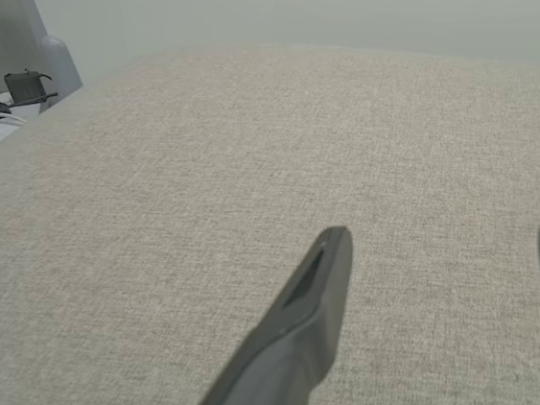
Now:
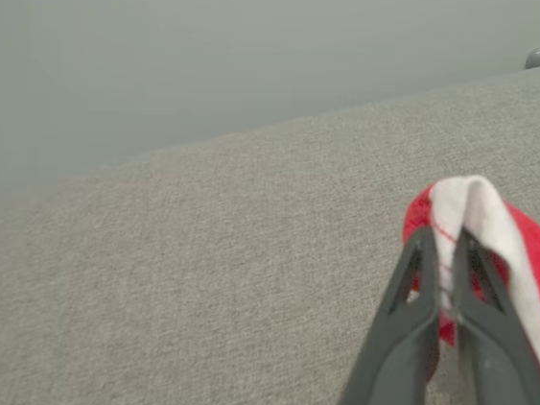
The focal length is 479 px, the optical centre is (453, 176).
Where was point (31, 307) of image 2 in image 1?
[323, 84]
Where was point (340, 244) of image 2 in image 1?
[507, 103]
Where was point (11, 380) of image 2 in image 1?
[317, 106]
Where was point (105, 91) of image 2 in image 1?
[334, 14]
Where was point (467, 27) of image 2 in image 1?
out of view
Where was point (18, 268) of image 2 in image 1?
[312, 69]
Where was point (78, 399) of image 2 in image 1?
[356, 121]
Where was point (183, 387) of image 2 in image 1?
[414, 130]
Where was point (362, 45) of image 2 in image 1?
[521, 36]
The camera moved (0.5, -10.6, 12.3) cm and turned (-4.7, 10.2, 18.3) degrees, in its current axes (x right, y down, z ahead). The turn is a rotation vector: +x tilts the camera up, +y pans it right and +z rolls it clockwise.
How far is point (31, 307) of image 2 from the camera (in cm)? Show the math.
Same point in image 1: (323, 84)
Lens distortion: too large to triangulate
Depth by eye ≈ 19.6 cm
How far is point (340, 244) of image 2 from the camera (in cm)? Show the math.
Same point in image 1: (507, 103)
Lens distortion: small
Corrected for the turn = (507, 103) rotated by (4.7, -10.2, -18.3) degrees = (391, 63)
Shift in y = 63 − 244 = -181 px
Pixels from centre = 63 − 176 = -113 px
Depth = (focal length × move down − pixels from centre × move ahead) ÷ shift = (479 × (-10.6) − (-113) × 12.3) ÷ (-181) = (-5077.4 − (-1389.9)) ÷ (-181) = -3687.5 ÷ (-181) = 20.4 cm
